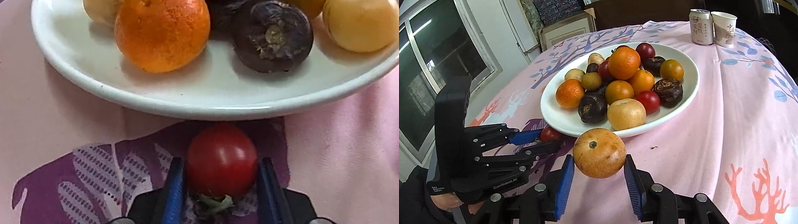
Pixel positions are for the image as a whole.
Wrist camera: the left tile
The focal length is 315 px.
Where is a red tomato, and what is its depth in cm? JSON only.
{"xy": [222, 160], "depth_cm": 11.3}
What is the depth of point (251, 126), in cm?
14.9
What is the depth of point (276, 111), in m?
0.111
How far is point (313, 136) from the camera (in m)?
0.145
